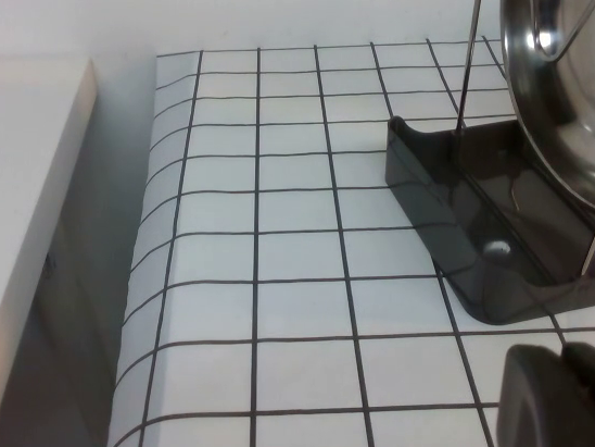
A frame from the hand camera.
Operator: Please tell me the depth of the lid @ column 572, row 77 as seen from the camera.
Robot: 41.9 cm
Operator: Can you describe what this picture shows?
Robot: A white surface with a black grid pattern holds a black plastic tray-like holder on the right, with a shiny round metal object above it and part of a dark gripper at the bottom right corner.
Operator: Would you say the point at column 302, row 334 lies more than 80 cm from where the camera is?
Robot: no
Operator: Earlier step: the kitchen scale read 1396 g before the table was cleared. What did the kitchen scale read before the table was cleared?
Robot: 1396 g
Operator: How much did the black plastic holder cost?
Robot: Can't tell from the photo.
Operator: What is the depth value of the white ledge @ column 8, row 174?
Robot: 48.0 cm
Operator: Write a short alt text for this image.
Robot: A black holder and a shiny metal lid-like object on a white cloth with black grid lines.
